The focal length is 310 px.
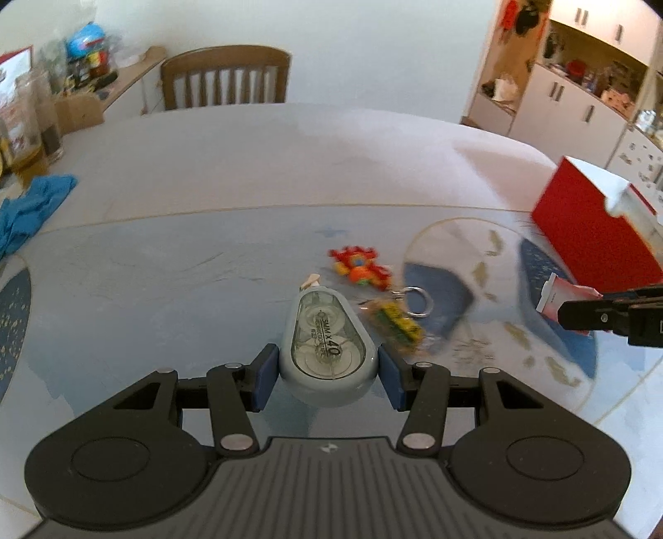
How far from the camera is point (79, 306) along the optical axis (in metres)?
0.197

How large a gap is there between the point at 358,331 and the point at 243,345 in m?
0.092

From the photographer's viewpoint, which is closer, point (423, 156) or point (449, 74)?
point (423, 156)

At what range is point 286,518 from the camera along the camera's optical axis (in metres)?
0.038

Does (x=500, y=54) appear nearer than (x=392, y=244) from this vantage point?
No

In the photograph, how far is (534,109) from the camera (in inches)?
69.92

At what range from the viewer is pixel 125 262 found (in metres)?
0.232

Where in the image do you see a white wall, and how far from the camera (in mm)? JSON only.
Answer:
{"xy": [373, 50], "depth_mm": 925}

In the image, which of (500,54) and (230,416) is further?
(500,54)

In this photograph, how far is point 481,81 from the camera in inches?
90.26

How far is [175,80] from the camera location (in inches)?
30.29

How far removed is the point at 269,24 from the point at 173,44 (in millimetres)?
334

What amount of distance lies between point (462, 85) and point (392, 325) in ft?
4.398

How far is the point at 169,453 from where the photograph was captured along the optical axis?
0.168 ft

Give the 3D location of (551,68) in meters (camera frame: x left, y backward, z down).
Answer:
(-1.753, -1.552, -1.645)

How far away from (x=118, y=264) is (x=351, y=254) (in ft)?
0.676

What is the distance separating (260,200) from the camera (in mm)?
303

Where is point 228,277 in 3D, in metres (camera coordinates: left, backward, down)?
(0.080, -0.237, 0.001)
